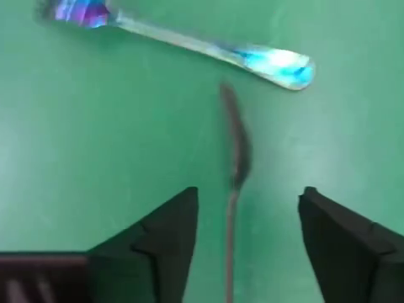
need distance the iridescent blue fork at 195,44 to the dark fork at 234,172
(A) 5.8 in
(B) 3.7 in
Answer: (B) 3.7 in
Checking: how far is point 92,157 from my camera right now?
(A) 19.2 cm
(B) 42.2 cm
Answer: (A) 19.2 cm
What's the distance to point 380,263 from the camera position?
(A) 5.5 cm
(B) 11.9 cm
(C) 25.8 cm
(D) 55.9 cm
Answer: (A) 5.5 cm
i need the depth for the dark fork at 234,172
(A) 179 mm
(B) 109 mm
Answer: (A) 179 mm
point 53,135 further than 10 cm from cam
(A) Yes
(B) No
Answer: (A) Yes
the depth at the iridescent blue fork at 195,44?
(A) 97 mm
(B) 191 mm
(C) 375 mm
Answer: (B) 191 mm
